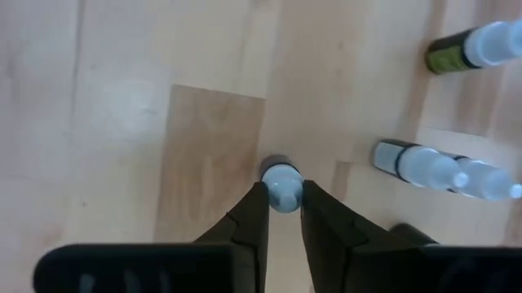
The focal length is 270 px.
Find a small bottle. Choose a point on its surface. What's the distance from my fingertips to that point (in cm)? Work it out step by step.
Where the fingertips would meet: pixel (287, 194), depth ~ 11.0 cm
Small bottle: pixel (484, 45), depth ~ 11.0 cm
Ahead = object depth - fingertip depth = 11.0 - 11.0 = 0.0 cm
Right of the fingertips ~ 8.3 cm
Down from the fingertips ~ -6.2 cm
Distance = sqrt(ahead**2 + right**2 + down**2) = sqrt(0.0**2 + 8.3**2 + (-6.2)**2) = 10.4 cm
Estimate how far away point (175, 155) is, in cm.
13.2
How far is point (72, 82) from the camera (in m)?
0.121
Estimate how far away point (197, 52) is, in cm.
12.6
